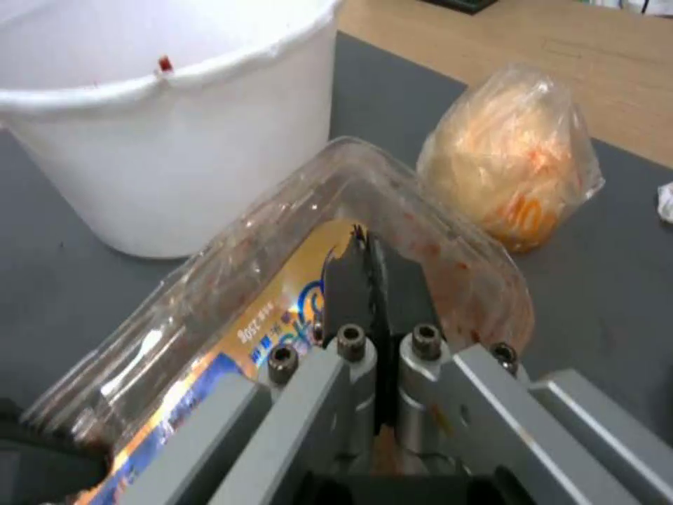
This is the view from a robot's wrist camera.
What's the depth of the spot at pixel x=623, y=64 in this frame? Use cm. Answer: Estimated at 33.9 centimetres.
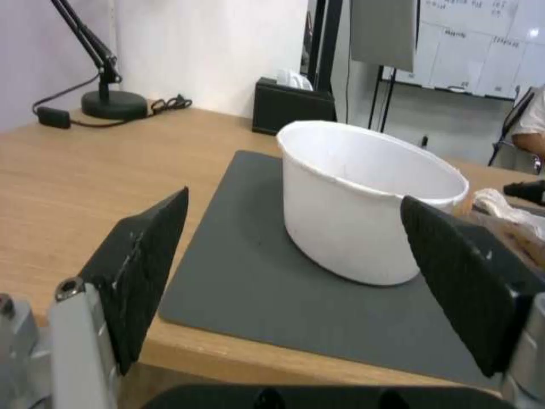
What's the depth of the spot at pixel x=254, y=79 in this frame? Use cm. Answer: Estimated at 80.3 centimetres.
